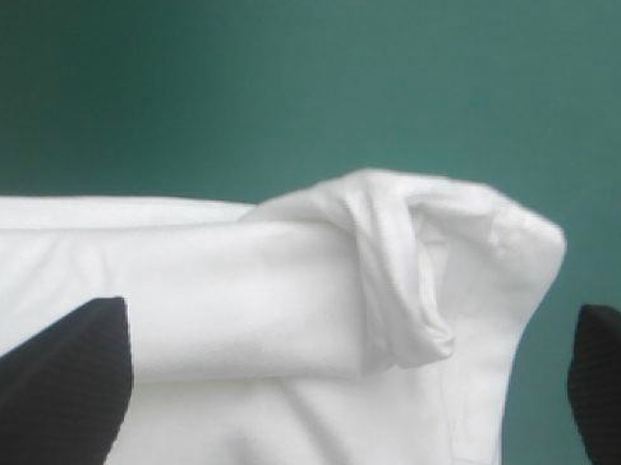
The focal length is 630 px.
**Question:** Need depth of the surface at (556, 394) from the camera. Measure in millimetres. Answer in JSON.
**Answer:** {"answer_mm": 224}

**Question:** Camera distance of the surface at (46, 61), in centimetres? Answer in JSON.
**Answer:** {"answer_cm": 25.6}

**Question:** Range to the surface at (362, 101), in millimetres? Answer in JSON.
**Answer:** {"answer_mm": 246}

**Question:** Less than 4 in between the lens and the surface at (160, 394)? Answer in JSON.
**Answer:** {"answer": false}

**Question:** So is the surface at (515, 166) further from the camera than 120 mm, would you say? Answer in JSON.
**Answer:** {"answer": true}

